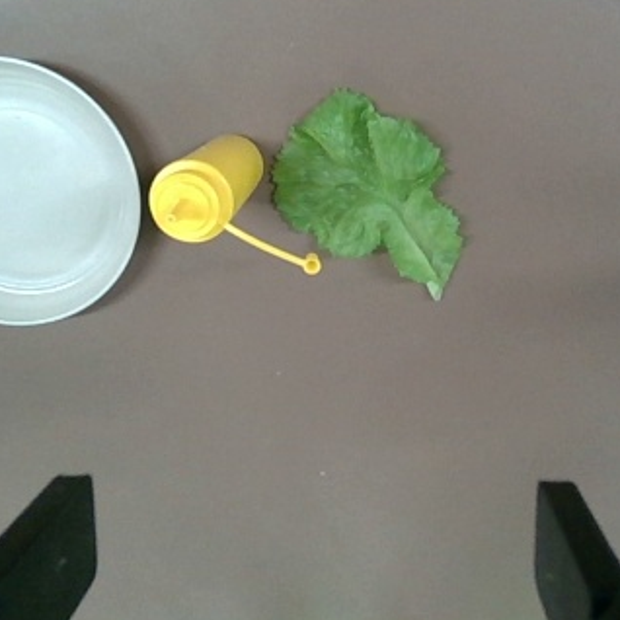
1. Copying the photo's arrangement of the green lettuce leaf and the yellow squeeze bottle at [199, 192] onto a shelf, which side would the yellow squeeze bottle at [199, 192] occupy, right or left?
left
2. If the photo were cut along a vertical line running between the yellow squeeze bottle at [199, 192] and the green lettuce leaf, which piece would hold the green lettuce leaf, the left or right one?
right
